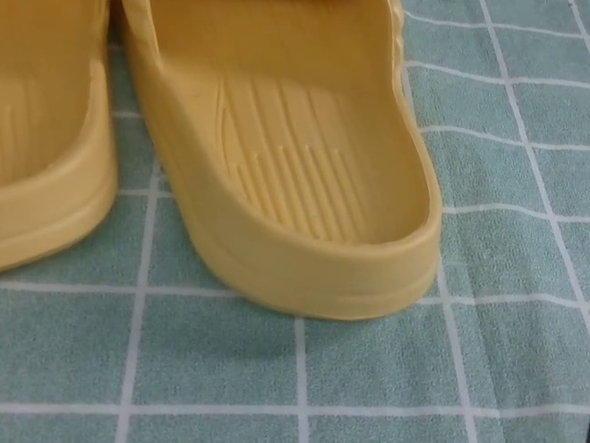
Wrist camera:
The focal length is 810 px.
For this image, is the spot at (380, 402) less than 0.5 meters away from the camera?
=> yes
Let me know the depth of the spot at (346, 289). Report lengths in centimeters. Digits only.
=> 22.7
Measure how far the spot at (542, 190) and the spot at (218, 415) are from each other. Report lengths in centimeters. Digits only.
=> 15.2
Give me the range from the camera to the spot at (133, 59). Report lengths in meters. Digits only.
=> 0.288
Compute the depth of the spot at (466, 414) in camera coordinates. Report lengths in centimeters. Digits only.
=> 23.0
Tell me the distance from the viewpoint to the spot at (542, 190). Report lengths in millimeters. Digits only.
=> 299
